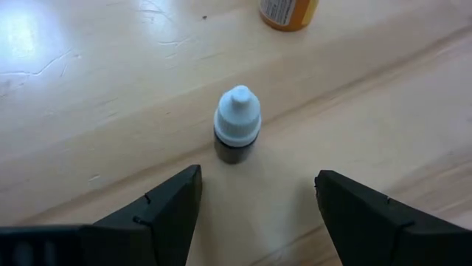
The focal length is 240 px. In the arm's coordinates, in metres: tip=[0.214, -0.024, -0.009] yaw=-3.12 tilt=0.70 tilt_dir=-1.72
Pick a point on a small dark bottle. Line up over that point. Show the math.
Small dark bottle: at (236, 133)
Going straight down, the gripper lands at: (259, 177)
Gap right in the picture ≈ -0.015 m
Gap up in the picture ≈ 0.009 m
Picture right, in the arm's axes = (cos(yaw), sin(yaw)) = (cos(-3.12), sin(-3.12)) = (-1.000, -0.022)
Picture up, in the arm's axes = (-sin(yaw), cos(yaw)) = (0.022, -1.000)
Move = gap right × picture right + gap up × picture up = -0.015 × (-1.000, -0.022) + 0.009 × (0.022, -1.000) = (0.015, -0.009) m
Goal = tip + move = (0.214, -0.024) + (0.015, -0.009) = (0.229, -0.033) m
Length of the move = √(0.015² + (-0.009)²) = 0.017 m
Already lined up (within 0.02 m)? 0.017 < 0.02, so yes
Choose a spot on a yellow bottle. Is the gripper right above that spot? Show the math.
Yellow bottle: at (290, 12)
Going straight down, the gripper lands at: (259, 177)
Gap right in the picture ≈ 0.018 m
Gap up in the picture ≈ 0.090 m
Picture right, in the arm's axes = (cos(yaw), sin(yaw)) = (cos(-3.12), sin(-3.12)) = (-1.000, -0.022)
Picture up, in the arm's axes = (-sin(yaw), cos(yaw)) = (0.022, -1.000)
Move = gap right × picture right + gap up × picture up = 0.018 × (-1.000, -0.022) + 0.090 × (0.022, -1.000) = (-0.016, -0.090) m
Goal = tip + move = (0.214, -0.024) + (-0.016, -0.090) = (0.198, -0.114) m
Length of the move = √((-0.016)² + (-0.090)²) = 0.091 m
Lined up (within 0.02 m)? 0.091 ≥ 0.02, so no
